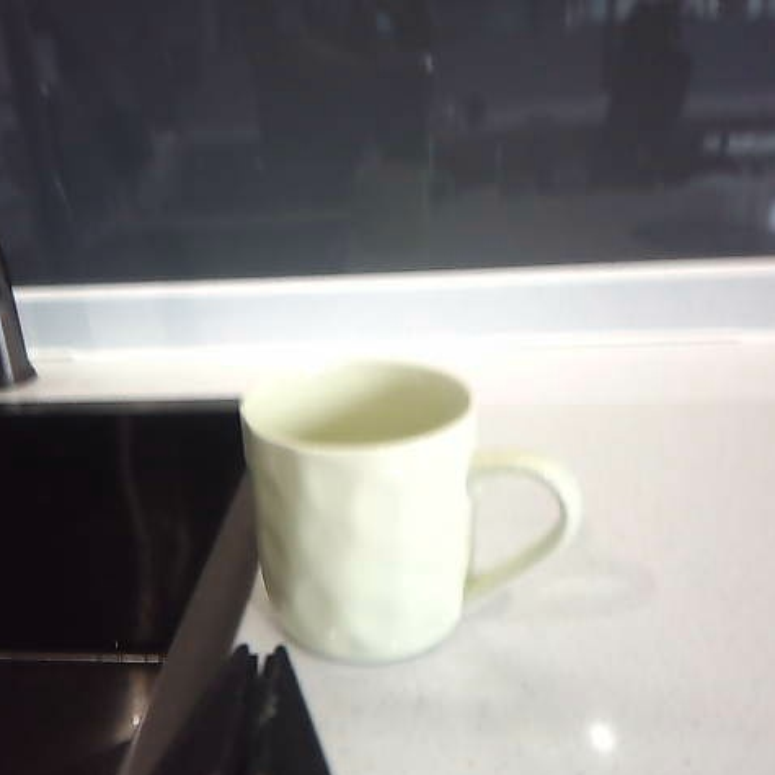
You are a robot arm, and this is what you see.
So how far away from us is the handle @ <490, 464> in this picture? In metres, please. It's about 0.261 metres away.
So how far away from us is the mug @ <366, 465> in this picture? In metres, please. It's about 0.242 metres away.
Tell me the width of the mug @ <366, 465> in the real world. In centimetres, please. Something like 11.5 centimetres.
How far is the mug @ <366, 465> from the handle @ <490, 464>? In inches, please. Around 1.9 inches, point to point.
